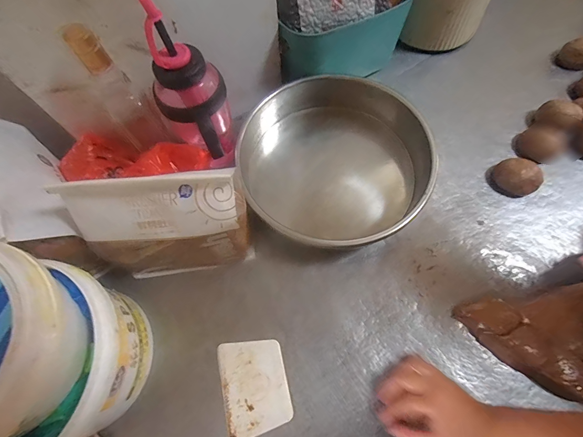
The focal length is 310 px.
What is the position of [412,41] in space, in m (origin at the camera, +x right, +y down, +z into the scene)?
(0.264, -0.388, 0.676)

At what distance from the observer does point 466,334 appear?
1.533ft

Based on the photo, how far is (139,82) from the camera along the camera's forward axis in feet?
1.50

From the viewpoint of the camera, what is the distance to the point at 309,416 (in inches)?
16.99

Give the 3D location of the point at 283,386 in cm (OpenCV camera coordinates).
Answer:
(-1.1, 24.5, 44.6)

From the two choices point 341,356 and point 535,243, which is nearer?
point 341,356

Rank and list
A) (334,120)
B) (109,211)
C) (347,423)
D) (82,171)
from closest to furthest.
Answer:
(109,211) < (347,423) < (82,171) < (334,120)

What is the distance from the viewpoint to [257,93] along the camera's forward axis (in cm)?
59.1

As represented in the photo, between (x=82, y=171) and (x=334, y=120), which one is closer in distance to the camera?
(x=82, y=171)

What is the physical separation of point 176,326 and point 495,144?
65.9 centimetres

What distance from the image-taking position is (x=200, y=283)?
1.636 feet

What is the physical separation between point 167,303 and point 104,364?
0.16 metres

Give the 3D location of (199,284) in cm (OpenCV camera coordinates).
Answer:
(-15.0, 10.7, 49.8)

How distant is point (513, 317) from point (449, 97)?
0.43 m

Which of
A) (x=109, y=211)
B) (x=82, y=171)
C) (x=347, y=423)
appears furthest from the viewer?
(x=82, y=171)

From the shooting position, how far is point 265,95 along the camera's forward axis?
60.0 centimetres

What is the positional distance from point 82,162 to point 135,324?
0.26m

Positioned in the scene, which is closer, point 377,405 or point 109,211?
point 109,211

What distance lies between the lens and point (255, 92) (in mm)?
587

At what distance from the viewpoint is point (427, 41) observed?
665 millimetres

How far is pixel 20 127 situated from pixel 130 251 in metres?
0.25

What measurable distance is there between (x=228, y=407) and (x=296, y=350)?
123mm

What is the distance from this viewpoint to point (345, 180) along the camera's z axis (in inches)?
25.02
